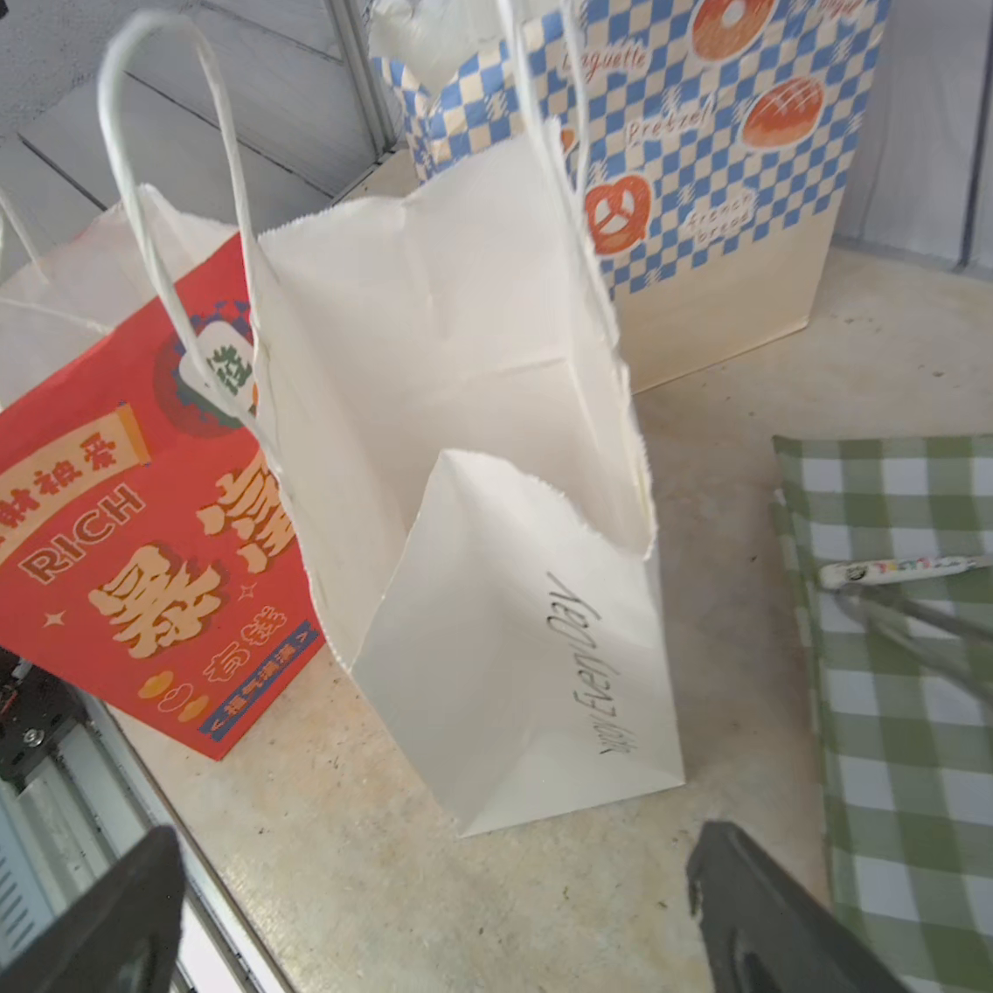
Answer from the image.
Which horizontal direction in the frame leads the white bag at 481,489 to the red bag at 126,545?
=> Left.
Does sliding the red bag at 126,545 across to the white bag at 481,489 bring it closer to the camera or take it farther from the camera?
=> Closer.
